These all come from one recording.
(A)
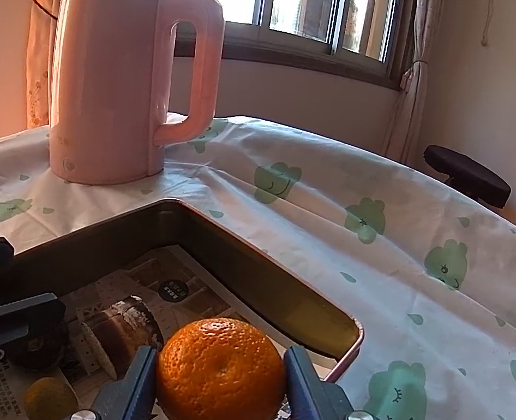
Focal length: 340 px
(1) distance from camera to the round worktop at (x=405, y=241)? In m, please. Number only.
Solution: 0.296
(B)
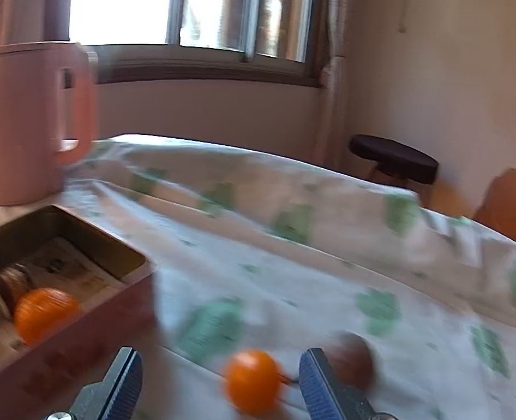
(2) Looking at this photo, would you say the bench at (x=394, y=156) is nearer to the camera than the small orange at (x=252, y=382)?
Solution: no
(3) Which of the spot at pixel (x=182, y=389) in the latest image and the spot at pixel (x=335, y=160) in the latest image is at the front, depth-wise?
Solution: spot at pixel (x=182, y=389) in the latest image
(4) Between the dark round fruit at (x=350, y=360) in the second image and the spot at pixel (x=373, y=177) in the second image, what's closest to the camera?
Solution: dark round fruit at (x=350, y=360) in the second image
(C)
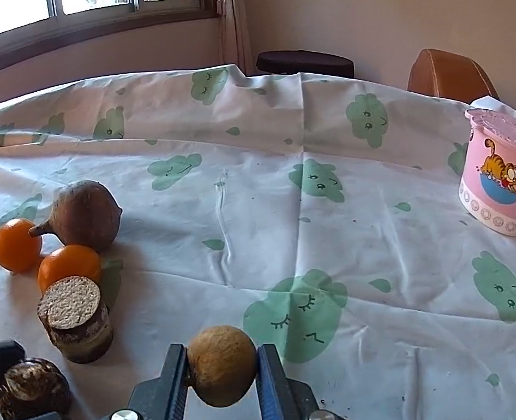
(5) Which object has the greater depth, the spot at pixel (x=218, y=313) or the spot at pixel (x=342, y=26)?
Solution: spot at pixel (x=342, y=26)
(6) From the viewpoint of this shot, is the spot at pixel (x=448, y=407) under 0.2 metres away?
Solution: yes
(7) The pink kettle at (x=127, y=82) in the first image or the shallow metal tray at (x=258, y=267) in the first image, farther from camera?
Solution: pink kettle
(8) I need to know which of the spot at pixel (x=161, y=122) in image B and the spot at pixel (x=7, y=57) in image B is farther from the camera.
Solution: spot at pixel (x=161, y=122) in image B
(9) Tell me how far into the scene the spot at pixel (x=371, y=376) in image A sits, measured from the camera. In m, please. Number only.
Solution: 0.171
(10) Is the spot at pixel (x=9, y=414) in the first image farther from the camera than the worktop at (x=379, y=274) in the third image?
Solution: no
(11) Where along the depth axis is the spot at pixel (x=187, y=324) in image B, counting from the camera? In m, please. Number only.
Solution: 0.225
